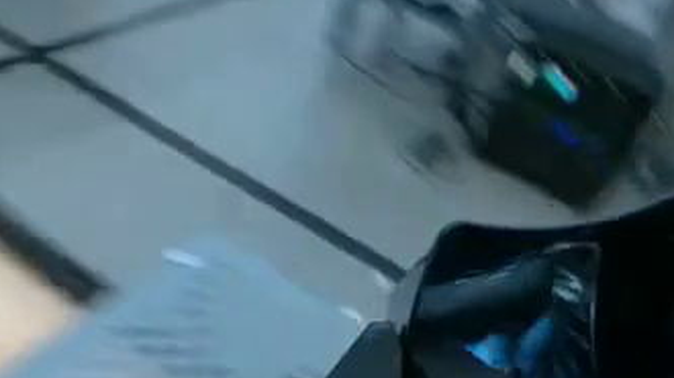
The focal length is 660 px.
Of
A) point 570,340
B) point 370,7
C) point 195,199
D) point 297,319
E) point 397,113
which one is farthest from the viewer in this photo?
point 370,7

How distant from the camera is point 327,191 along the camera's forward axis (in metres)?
2.079

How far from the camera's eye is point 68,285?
1.610 ft

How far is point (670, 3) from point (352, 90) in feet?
3.743

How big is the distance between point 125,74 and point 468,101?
4.375ft

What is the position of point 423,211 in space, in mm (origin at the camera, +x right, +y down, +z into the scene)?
(277, 74, 2118)

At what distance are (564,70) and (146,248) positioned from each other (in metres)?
1.452

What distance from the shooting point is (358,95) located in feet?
8.561

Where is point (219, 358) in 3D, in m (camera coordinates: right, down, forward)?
(-0.054, 0.078, 0.298)

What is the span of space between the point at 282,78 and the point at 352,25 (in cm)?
50.9

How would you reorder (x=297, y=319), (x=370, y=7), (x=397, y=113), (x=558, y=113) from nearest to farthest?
(x=297, y=319) < (x=558, y=113) < (x=397, y=113) < (x=370, y=7)

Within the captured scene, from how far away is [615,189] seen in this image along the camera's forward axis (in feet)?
8.155

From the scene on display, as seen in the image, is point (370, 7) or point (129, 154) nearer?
point (129, 154)

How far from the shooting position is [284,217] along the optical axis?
1926mm

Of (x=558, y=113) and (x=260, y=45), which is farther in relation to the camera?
(x=260, y=45)

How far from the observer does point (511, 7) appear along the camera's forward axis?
246.3 cm

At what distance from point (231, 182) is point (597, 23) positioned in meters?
1.368

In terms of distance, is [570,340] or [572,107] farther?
[572,107]

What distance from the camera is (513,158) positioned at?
7.858ft

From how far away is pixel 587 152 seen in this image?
226.2 centimetres

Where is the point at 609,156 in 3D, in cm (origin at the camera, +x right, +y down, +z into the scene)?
(91.1, -10.7, 222.9)

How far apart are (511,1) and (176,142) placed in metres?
1.307

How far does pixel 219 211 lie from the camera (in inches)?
73.70
